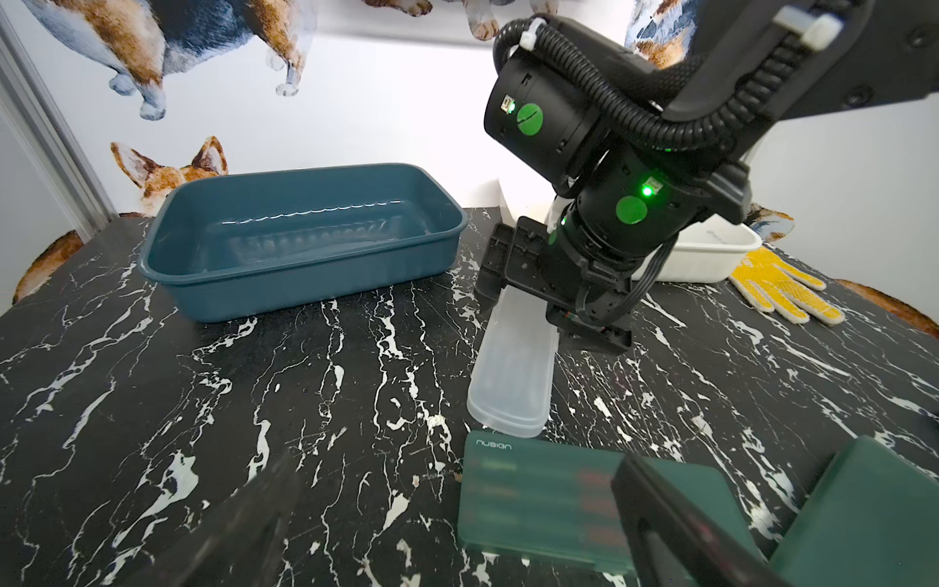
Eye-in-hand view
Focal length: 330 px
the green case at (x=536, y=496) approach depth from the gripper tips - 8.2 centimeters.
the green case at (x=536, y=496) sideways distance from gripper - Right by 5.4 centimeters.
